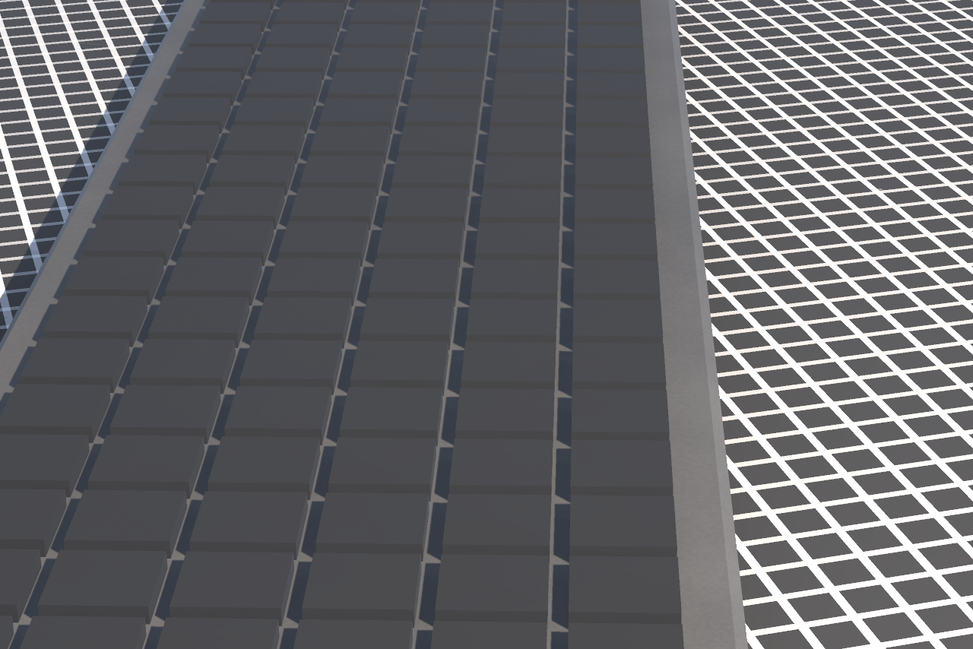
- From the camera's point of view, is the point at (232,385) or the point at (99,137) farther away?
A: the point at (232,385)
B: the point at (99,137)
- B
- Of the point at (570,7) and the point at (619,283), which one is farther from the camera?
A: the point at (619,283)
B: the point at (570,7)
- B
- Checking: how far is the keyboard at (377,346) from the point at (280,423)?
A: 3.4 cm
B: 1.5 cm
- A
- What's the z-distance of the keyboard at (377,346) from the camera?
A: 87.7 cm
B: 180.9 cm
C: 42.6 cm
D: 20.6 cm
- C
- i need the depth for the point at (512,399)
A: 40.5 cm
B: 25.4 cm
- A
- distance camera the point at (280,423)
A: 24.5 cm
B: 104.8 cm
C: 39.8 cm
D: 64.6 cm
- C
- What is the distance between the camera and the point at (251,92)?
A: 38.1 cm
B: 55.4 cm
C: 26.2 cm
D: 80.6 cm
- B
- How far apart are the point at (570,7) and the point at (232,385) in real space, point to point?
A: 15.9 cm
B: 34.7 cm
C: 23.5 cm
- C
